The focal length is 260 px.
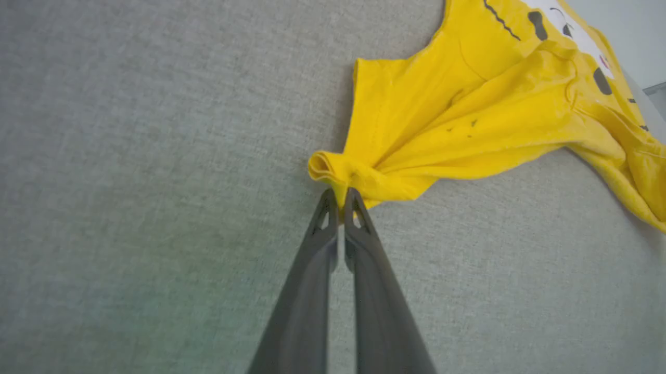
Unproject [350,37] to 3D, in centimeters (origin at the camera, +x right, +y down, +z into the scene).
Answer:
(1.0, -7.5, 13.4)

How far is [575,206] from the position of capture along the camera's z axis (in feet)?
0.66

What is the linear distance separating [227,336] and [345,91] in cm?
12.4

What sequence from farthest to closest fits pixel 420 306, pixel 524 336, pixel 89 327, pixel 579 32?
pixel 579 32 → pixel 524 336 → pixel 420 306 → pixel 89 327

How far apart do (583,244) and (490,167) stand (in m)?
0.14

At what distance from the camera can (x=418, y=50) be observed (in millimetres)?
152

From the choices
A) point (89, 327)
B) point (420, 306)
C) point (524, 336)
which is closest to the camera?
point (89, 327)

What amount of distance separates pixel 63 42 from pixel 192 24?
0.155 ft

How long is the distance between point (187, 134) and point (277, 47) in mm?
57

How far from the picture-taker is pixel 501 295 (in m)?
0.16

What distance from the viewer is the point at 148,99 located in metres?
0.10

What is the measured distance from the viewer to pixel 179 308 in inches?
3.81

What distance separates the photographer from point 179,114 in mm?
101

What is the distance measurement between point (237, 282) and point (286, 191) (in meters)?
0.04

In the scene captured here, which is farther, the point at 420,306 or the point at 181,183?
the point at 420,306

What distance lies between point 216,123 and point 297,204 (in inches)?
1.93

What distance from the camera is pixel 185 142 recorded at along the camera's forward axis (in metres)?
0.10

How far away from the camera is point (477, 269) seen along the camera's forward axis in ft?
0.50

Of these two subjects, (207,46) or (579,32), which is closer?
(207,46)

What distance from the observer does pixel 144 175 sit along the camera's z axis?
3.76 inches

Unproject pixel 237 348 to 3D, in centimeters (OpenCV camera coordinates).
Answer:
(-4.0, 7.2, 10.4)

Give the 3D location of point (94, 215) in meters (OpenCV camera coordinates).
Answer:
(-0.087, 0.014, 0.089)

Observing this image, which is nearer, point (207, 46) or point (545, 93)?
point (207, 46)
